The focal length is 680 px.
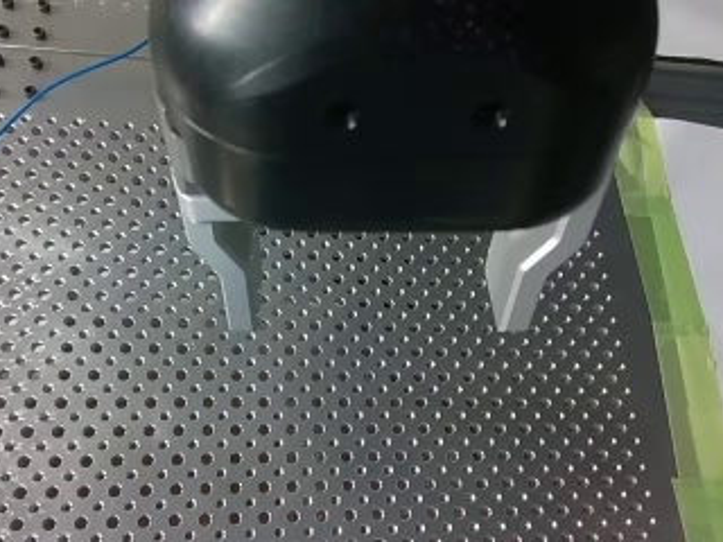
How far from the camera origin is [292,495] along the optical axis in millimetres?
472

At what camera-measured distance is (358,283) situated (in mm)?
547

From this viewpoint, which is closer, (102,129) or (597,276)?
(102,129)

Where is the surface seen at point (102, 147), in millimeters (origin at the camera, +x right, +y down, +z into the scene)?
(-209, -100, 549)

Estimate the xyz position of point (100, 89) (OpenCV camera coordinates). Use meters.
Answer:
(-0.217, -0.151, 0.567)

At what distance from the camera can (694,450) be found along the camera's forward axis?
55.2 centimetres

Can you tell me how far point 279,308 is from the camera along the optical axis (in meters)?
0.525

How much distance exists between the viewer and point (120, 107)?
56.5 cm

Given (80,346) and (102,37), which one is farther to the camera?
(102,37)

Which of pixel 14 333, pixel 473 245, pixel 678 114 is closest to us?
pixel 14 333

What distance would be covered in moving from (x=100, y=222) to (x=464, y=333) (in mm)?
297

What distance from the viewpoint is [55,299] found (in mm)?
490

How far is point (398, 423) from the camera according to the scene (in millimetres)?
509

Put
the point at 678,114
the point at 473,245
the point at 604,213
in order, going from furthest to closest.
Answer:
the point at 678,114
the point at 604,213
the point at 473,245

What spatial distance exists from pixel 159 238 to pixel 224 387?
128 mm

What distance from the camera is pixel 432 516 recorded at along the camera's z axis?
1.599ft

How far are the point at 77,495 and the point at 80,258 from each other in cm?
17.2

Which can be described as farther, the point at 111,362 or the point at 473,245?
the point at 473,245

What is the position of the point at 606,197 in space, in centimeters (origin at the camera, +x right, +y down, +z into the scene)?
(22.0, -6.6, 63.4)

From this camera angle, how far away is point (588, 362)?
1.841 feet

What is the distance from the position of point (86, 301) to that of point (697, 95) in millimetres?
618

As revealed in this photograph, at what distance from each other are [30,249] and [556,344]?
1.361 feet

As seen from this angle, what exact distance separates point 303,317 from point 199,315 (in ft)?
0.258
